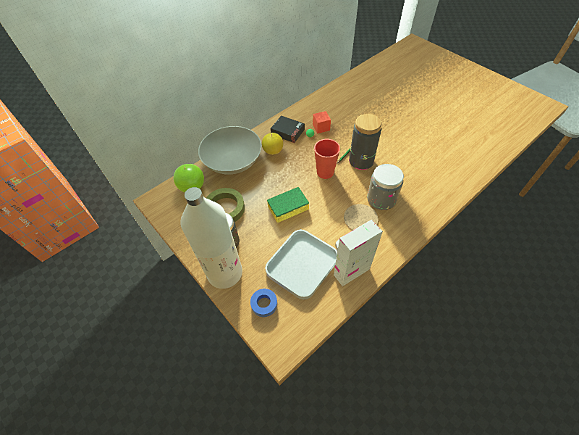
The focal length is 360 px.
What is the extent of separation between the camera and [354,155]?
1.026m

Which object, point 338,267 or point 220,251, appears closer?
point 220,251

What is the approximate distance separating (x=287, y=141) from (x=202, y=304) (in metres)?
0.930

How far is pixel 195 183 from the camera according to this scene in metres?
0.987

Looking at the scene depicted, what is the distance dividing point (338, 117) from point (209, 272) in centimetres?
70.0

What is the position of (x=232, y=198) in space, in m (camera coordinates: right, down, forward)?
(-0.161, -0.054, 1.015)

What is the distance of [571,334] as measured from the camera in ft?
5.073

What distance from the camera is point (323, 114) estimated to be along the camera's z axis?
1144 millimetres

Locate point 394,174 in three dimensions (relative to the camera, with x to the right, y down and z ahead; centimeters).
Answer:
(26.8, -11.0, 91.4)

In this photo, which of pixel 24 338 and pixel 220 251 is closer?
pixel 220 251

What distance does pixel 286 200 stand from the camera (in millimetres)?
969

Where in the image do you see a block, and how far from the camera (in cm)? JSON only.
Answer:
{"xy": [321, 122], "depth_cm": 112.6}

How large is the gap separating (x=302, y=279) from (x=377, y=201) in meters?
0.291

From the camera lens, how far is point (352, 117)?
1200mm

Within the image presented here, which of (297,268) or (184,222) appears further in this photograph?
(297,268)

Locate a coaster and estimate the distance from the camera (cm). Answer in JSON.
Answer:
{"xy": [359, 216], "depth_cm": 96.6}

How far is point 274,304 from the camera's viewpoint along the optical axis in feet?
2.683

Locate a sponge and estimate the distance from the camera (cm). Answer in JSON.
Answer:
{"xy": [288, 204], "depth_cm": 96.0}

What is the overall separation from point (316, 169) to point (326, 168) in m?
0.045

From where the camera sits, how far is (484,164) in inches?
41.86
